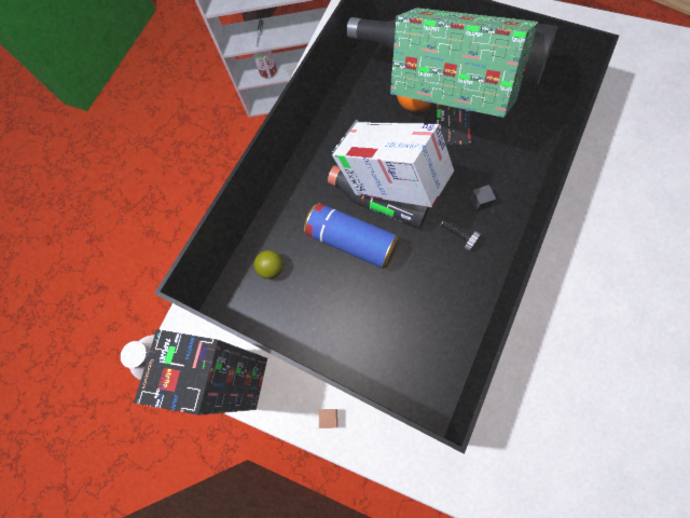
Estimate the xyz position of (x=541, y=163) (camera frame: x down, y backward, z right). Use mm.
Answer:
(-152, -651, 313)

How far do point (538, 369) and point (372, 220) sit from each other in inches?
12.41

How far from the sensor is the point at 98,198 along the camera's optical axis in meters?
1.801

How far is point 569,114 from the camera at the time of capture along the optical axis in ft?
2.195

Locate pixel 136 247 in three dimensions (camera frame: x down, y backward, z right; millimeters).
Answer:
(-47, -1708, -870)

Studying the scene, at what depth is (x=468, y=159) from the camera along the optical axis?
0.663 meters

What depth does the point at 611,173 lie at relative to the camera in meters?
0.640

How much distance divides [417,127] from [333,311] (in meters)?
0.277

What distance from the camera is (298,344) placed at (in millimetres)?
587

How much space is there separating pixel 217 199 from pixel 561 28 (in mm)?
553

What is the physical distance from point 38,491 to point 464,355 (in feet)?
5.424

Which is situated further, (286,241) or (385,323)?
(286,241)

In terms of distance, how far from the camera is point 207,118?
6.223 feet

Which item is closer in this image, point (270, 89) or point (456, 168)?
point (456, 168)

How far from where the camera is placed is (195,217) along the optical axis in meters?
1.733

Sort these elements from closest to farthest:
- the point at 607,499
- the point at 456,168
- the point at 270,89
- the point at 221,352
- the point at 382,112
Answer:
the point at 221,352 → the point at 607,499 → the point at 456,168 → the point at 382,112 → the point at 270,89

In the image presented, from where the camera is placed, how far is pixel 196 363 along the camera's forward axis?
0.398m
